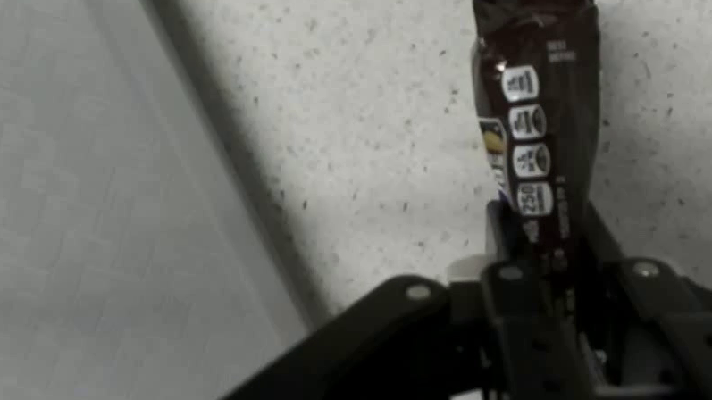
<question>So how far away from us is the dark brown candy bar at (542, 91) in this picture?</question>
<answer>Approximately 131mm</answer>
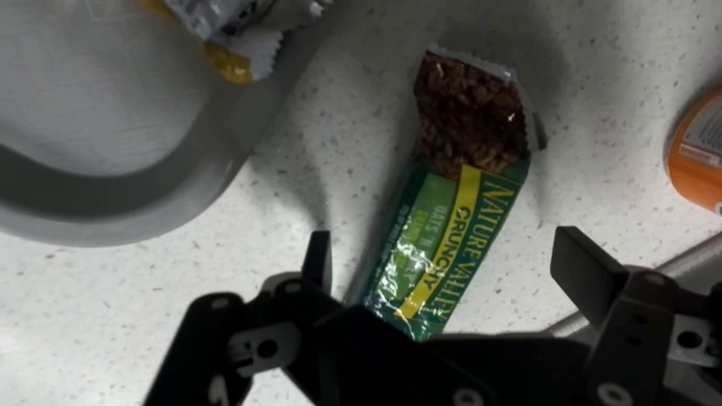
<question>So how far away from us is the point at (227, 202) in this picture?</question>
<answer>Approximately 160mm</answer>
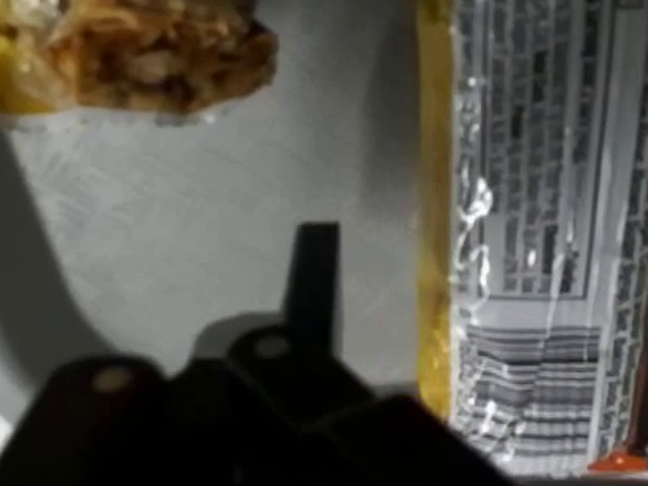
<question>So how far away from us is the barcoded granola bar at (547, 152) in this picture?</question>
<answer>Approximately 147mm</answer>
